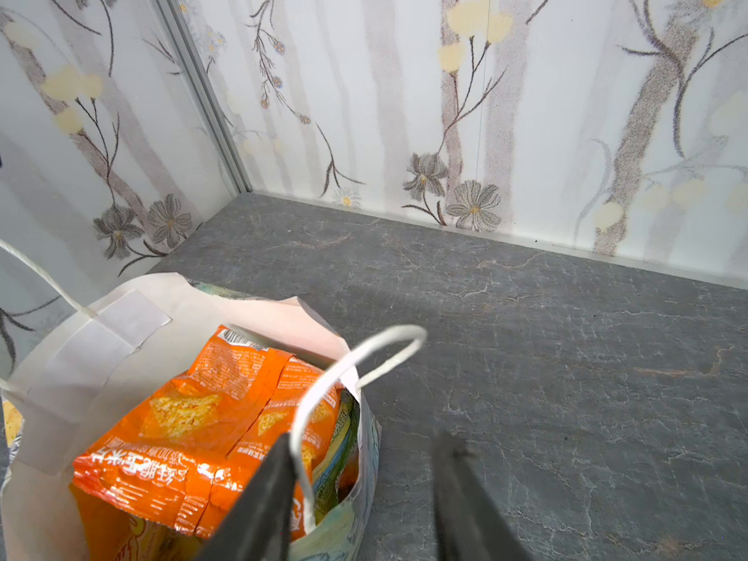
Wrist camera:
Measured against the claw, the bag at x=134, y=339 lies left.
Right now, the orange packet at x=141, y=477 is 14.9 cm from the gripper tips.
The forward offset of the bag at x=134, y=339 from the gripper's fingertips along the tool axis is 16.2 cm.
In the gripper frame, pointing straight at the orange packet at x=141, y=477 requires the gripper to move down.
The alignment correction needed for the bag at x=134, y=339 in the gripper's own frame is 18.3 cm to the left and 9.5 cm down.
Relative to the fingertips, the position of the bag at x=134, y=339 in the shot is higher.
